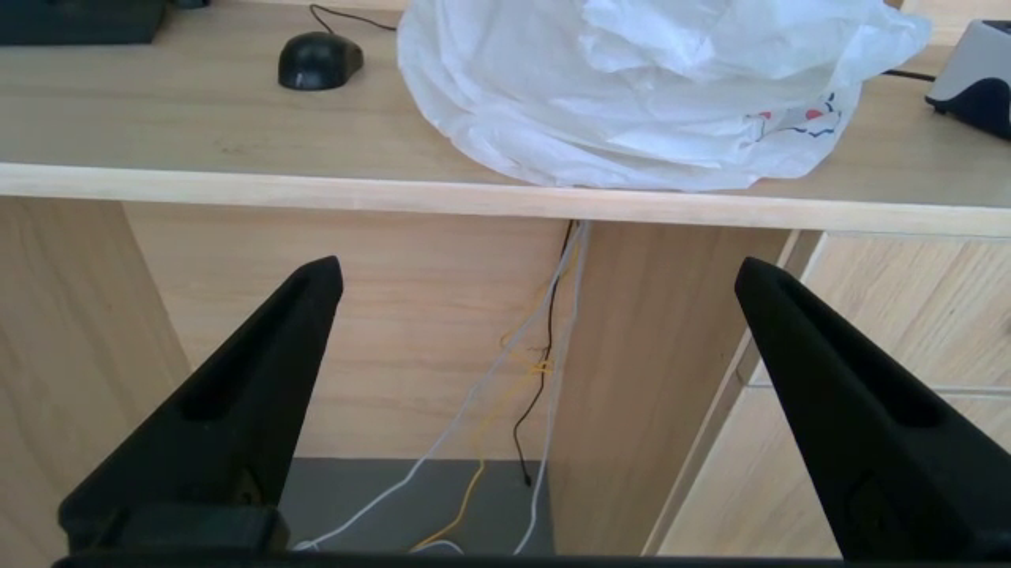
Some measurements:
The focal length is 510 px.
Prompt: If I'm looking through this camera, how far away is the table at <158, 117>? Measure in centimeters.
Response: 32.1 cm

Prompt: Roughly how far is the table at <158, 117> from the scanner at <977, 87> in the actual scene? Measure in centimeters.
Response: 55.3 cm

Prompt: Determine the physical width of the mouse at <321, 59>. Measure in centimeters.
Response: 6.5 cm

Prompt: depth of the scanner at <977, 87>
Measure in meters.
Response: 0.347 m

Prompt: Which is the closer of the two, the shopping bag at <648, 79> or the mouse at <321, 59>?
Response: the shopping bag

